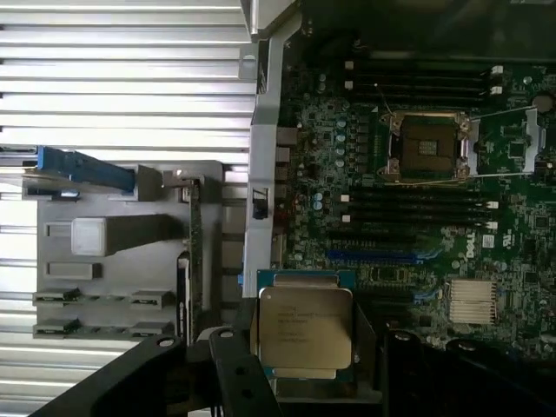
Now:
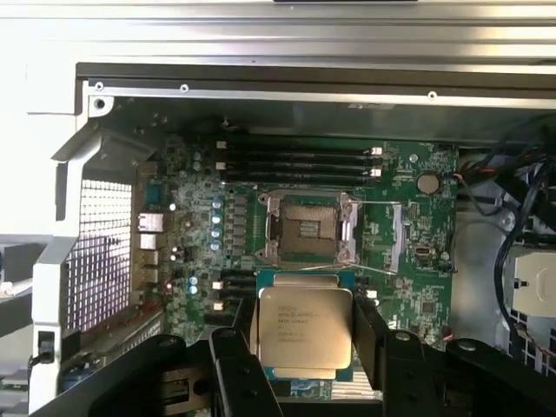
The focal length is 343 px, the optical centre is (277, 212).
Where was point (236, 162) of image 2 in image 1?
[360, 84]
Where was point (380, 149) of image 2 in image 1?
[501, 68]
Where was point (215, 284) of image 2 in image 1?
[343, 197]
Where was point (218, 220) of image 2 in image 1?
[343, 138]
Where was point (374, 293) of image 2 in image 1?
[495, 203]
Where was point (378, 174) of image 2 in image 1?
[499, 91]
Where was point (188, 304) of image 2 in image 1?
[310, 221]
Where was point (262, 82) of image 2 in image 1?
out of view
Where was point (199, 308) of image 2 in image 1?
[320, 226]
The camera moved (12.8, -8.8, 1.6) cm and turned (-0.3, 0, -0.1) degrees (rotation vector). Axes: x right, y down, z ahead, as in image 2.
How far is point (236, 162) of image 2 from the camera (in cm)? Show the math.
Same point in image 1: (360, 84)
Lens distortion: small
Without the rotation = (360, 84) rotated by (0.3, 0, 0.1) degrees = (360, 82)
Parallax in x = 360 − 236 = 124 px
Pixels from centre = 360 − 277 = 83 px
Depth = (focal length × move right − pixels from centre × move ahead) / parallax = (343 × 12.8 − 83 × 1.6) / 124 = (4390.4 − 132.8) / 124 = 4257.6 / 124 = 34.3 cm
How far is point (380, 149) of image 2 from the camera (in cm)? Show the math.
Same point in image 1: (501, 68)
Lens distortion: small
Without the rotation = (501, 68) rotated by (0.3, 0, 0.1) degrees = (502, 66)
Parallax in x = 502 − 380 = 122 px
Pixels from centre = 502 − 277 = 225 px
Depth = (focal length × move right − pixels from centre × move ahead) / parallax = (343 × 12.8 − 225 × 1.6) / 122 = (4390.4 − 360) / 122 = 4030.4 / 122 = 33.0 cm
